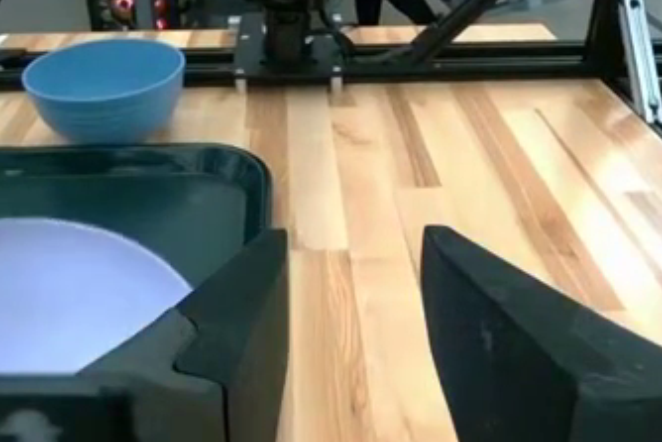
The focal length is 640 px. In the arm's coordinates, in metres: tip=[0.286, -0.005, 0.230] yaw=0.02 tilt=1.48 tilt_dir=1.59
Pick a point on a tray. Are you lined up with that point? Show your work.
Tray: pixel (181, 197)
Going straight down, the gripper lands: below the image
Offset right in the image ≈ -0.114 m
Offset up in the image ≈ 0.377 m
Image right, in the arm's axes = (cos(yaw), sin(yaw)) = (cos(0.02), sin(0.02)) = (1.000, 0.020)
Image up, in the arm's axes = (-sin(yaw), cos(yaw)) = (-0.020, 1.000)
Move = offset right × image right + offset up × image up = -0.114 × (1.000, 0.020) + 0.377 × (-0.020, 1.000) = (-0.122, 0.375) m
Goal = tip + move = (0.286, -0.005) + (-0.122, 0.375) = (0.164, 0.370) m
Distance to move = √((-0.122)² + 0.375²) = 0.394 m
Lined up (within 0.02 m)? 0.394 ≥ 0.02, so no
